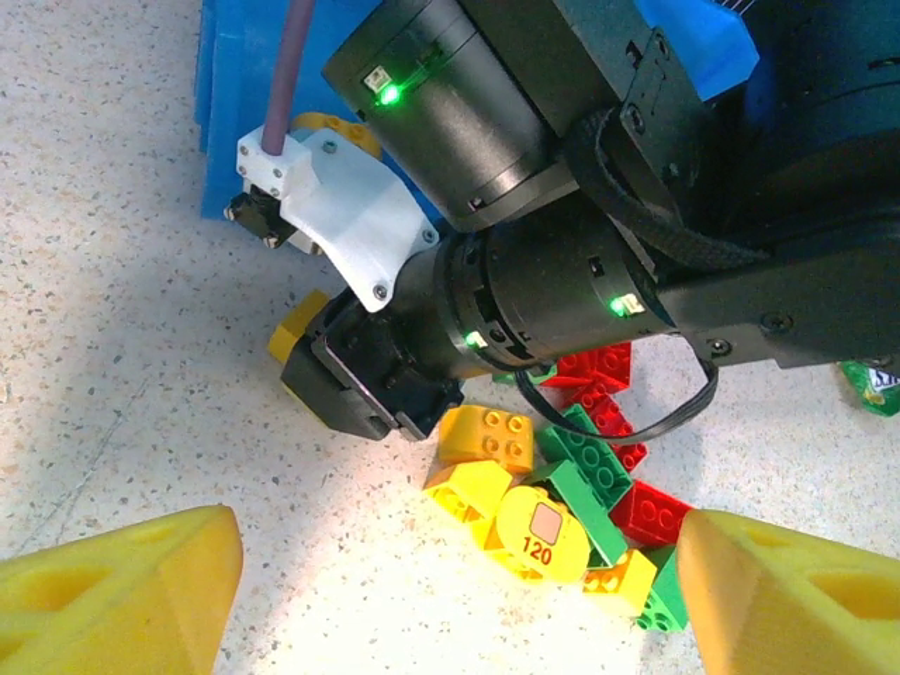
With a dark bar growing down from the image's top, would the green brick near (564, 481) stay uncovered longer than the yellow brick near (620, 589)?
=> no
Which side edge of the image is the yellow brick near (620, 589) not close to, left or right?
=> left
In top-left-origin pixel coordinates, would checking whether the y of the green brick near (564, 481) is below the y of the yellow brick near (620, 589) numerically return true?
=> yes
